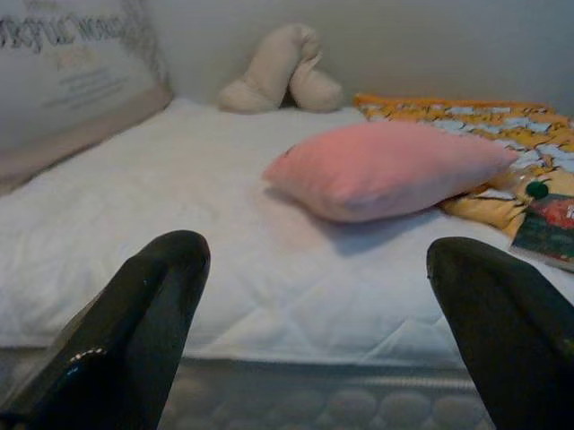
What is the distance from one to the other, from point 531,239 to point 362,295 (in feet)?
0.958

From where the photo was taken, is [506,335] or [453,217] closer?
[506,335]

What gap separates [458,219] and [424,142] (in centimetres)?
14.9

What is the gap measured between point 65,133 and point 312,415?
835mm

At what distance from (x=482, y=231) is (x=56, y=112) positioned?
94.1 centimetres

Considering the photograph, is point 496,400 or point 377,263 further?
point 377,263

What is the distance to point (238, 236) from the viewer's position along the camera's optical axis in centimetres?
57.0

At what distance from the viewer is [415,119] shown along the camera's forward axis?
1.254 meters

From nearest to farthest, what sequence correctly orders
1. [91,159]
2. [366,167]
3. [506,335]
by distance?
[506,335]
[366,167]
[91,159]

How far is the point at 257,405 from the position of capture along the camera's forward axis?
45.9 cm

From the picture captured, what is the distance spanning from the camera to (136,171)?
798 mm

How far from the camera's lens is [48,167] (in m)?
0.813

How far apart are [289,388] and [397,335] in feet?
0.482

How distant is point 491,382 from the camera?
0.075 m

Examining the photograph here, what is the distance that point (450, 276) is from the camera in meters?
0.093

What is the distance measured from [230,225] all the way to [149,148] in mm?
459

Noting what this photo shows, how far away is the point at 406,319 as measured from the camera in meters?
0.452

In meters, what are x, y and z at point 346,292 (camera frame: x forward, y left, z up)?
(0.477, -0.075, -0.100)

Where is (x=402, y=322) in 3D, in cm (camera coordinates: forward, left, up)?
(44.9, -13.9, -13.2)

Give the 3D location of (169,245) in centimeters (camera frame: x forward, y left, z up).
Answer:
(8.7, 2.8, -0.7)

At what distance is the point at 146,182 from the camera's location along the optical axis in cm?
75.0

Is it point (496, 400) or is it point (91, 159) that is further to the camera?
point (91, 159)

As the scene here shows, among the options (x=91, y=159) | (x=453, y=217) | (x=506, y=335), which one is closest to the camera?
(x=506, y=335)
